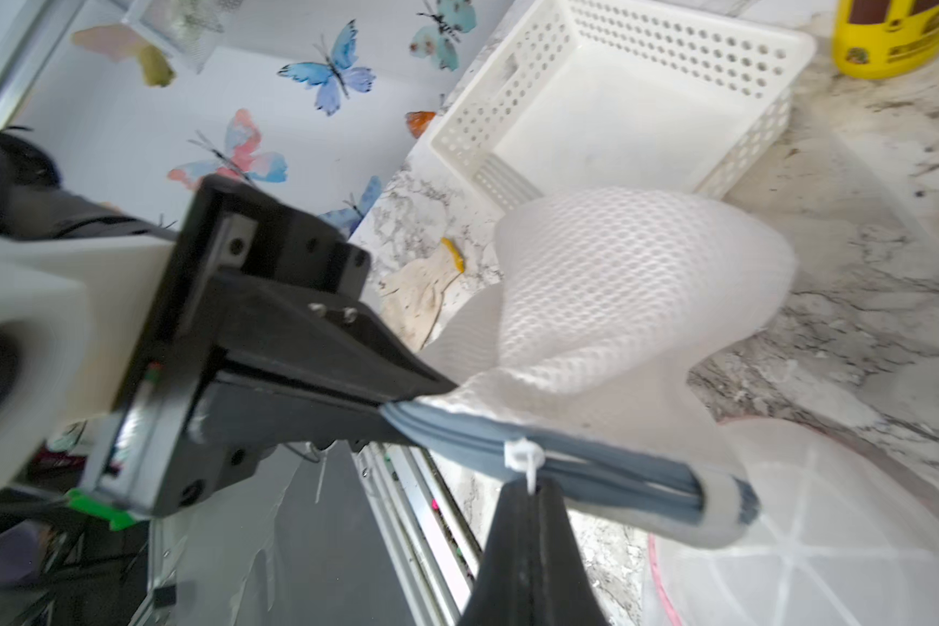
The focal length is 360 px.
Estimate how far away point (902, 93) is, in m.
0.281
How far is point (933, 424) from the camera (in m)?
0.228
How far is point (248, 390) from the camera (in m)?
0.099
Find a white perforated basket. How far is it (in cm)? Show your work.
Location: (623, 90)
Endpoints: (471, 82), (768, 147)
Span in the image = √((768 − 471)² + (147 − 82)²) = 304 px
Actual span ≈ 35.1 cm
Distance from the camera = focal length × actual span ÷ span in the image = 360 × 35.1 ÷ 304 = 41.6 cm
